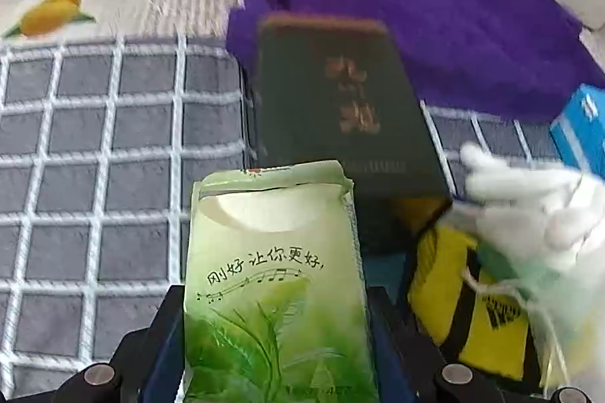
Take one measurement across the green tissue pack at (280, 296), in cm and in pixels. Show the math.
Physical size ~ 5.0 cm
Edge pixels: (184, 307), (363, 288)
Size in the image = sqrt((363 - 184)**2 + (307 - 288)**2) = 180 px
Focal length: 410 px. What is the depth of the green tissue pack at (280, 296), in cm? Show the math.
Distance = focal length * physical size / size in the image = 410 * 5.0 / 180 = 11.4 cm
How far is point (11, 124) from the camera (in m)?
0.222
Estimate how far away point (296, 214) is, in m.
0.117
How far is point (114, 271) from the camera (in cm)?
18.8
